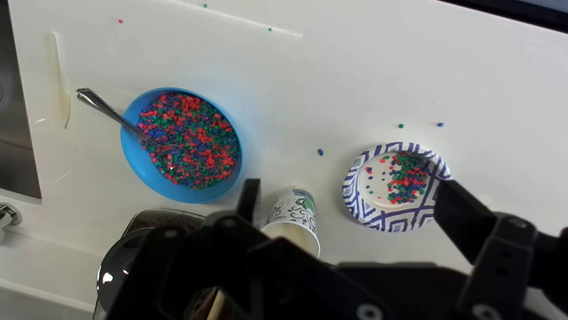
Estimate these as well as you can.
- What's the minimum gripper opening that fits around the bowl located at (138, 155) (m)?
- Close to 0.178 m.
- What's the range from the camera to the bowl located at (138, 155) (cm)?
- Depth: 48.4 cm.
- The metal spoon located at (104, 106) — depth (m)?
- About 0.422 m.
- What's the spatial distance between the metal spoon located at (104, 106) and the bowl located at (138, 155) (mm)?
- I get 89 mm.
